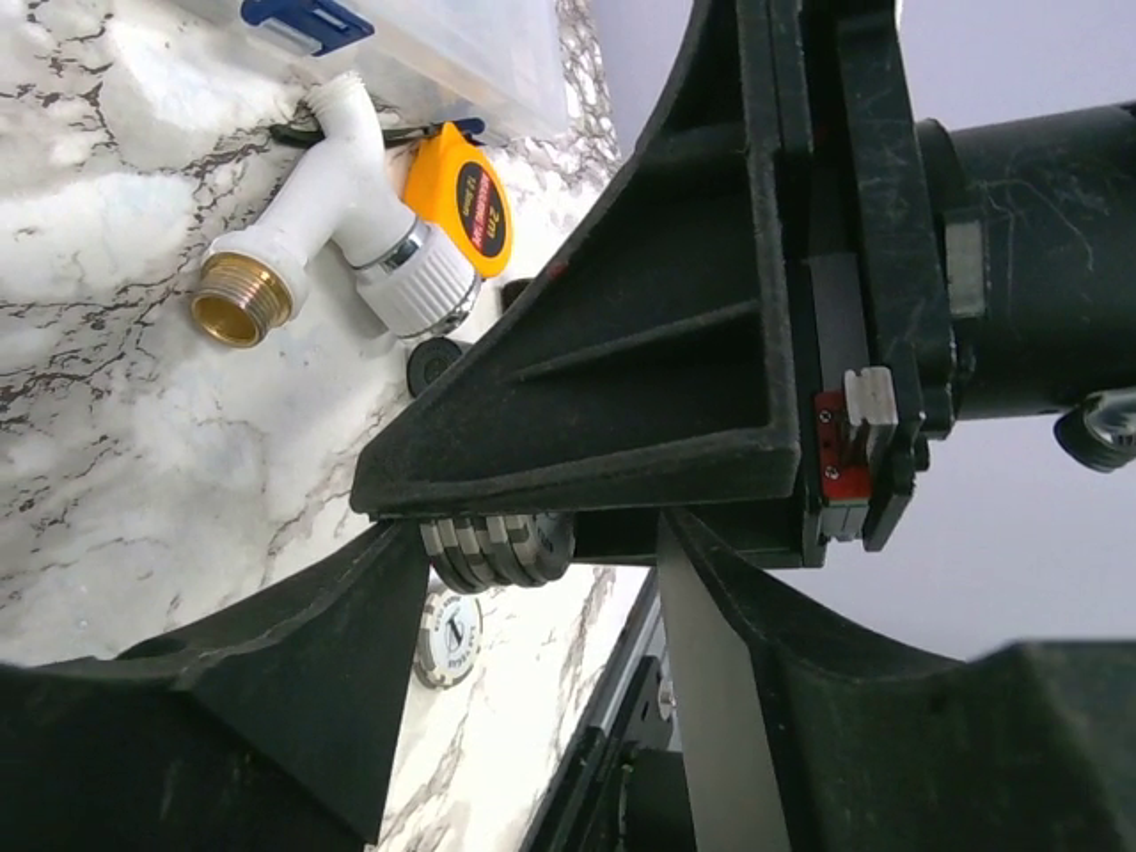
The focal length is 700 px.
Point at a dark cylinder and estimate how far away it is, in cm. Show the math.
Position in the image: (1051, 338)
Endpoints: (1027, 121), (1066, 408)
Span in the image = sqrt((1066 - 1027)**2 + (408 - 121)**2) = 290 px
Actual span ~ 5.1 cm
Depth = focal length * actual span / span in the image = 700 * 5.1 / 290 = 12.3 cm
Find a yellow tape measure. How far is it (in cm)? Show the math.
Position in the image: (455, 190)
Endpoints: (419, 153), (510, 243)
Span in the image = sqrt((510 - 419)**2 + (243 - 153)**2) = 128 px
Actual span ~ 5.5 cm
Depth = focal length * actual span / span in the image = 700 * 5.5 / 128 = 30.1 cm
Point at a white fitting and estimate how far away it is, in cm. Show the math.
Position in the image: (338, 196)
Endpoints: (293, 174), (467, 294)
Span in the image = sqrt((467 - 293)**2 + (294 - 174)**2) = 211 px
Actual span ~ 6.5 cm
Depth = focal length * actual span / span in the image = 700 * 6.5 / 211 = 21.6 cm
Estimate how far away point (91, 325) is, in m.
0.163
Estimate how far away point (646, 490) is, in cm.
10.7
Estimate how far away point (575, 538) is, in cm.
16.1
